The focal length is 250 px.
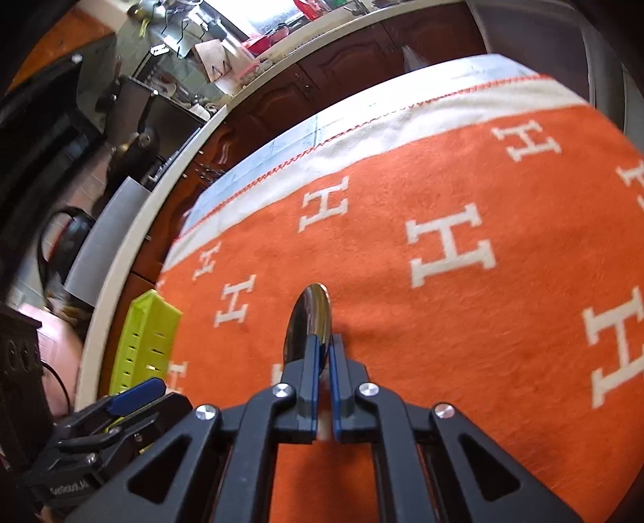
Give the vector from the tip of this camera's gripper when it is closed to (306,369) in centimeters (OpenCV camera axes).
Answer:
(-0.8, 0.0, -3.6)

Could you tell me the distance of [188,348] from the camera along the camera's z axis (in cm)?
22.0

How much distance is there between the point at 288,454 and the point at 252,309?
0.361ft

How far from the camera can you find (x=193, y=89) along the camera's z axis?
0.82 m

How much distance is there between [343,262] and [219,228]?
8.78 inches

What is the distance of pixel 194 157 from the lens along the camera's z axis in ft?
2.07

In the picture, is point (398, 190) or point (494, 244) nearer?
point (494, 244)

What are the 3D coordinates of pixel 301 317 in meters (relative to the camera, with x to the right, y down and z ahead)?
(-0.012, 0.021, 0.130)

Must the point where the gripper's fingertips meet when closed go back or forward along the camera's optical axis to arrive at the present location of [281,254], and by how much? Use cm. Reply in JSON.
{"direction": "forward", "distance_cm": 6.7}

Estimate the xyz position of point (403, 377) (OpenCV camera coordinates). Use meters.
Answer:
(0.037, 0.046, 0.102)

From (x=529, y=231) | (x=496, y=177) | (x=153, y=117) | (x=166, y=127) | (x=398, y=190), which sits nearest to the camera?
(x=529, y=231)

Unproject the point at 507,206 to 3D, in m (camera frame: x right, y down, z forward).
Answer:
(0.104, -0.040, 0.105)

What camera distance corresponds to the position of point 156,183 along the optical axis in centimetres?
56.1

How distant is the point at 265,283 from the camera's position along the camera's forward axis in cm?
19.1

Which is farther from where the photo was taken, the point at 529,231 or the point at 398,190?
the point at 398,190

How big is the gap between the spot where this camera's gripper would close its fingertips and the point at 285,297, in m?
0.06

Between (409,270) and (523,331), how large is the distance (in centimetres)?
6.8

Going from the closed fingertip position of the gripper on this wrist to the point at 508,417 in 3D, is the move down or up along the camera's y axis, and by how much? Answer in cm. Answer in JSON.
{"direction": "down", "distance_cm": 2.0}

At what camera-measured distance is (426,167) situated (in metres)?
0.15

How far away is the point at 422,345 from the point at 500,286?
1.86 inches

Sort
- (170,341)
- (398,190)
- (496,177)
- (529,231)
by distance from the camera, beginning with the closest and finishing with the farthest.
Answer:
(529,231) → (496,177) → (398,190) → (170,341)

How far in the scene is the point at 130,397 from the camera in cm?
13.9

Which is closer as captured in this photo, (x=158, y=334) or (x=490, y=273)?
(x=490, y=273)

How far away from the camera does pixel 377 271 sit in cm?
13.8

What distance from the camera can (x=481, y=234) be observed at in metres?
0.11

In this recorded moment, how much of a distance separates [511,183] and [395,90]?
0.24 meters

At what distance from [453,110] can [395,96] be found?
0.353 ft
